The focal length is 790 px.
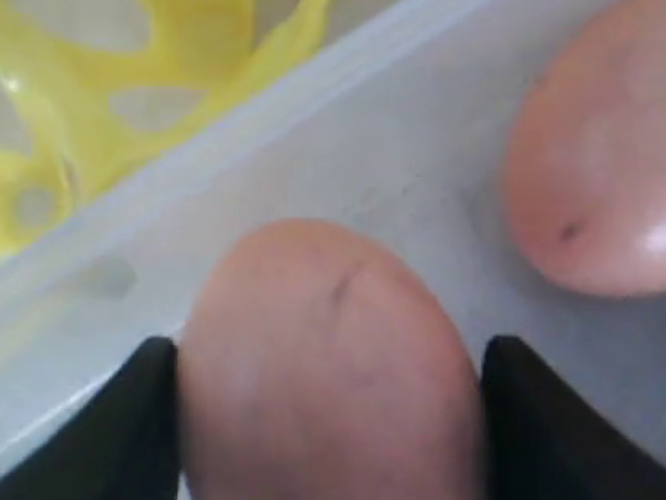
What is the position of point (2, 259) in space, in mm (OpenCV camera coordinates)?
(-63, 2, 151)

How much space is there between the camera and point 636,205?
0.346ft

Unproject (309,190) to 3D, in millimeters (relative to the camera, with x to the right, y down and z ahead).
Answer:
(-5, -11, 151)

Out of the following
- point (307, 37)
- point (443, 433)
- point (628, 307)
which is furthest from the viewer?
point (628, 307)

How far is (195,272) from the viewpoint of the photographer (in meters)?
0.15

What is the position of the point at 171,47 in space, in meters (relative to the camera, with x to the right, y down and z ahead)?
(-0.030, -0.038, 0.146)

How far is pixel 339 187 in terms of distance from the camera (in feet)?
0.49

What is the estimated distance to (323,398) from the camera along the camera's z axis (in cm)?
9.7

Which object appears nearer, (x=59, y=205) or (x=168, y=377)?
(x=168, y=377)

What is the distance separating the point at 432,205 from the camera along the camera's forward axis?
150 millimetres

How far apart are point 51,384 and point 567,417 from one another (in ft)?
0.33

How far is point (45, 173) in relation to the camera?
0.485 ft

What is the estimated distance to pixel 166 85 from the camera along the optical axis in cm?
14.5

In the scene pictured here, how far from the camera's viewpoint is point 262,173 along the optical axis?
5.95 inches

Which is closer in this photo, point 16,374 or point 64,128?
point 64,128

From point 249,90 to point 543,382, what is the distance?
0.199 ft

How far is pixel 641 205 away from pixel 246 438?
5.9 cm

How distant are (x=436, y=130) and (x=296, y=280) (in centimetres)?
5.9

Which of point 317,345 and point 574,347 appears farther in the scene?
point 574,347

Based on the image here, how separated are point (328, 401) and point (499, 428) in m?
0.03

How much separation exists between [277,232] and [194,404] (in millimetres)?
26

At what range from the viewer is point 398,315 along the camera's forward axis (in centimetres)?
10.3

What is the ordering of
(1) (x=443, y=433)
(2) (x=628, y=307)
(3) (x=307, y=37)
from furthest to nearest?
(2) (x=628, y=307), (3) (x=307, y=37), (1) (x=443, y=433)
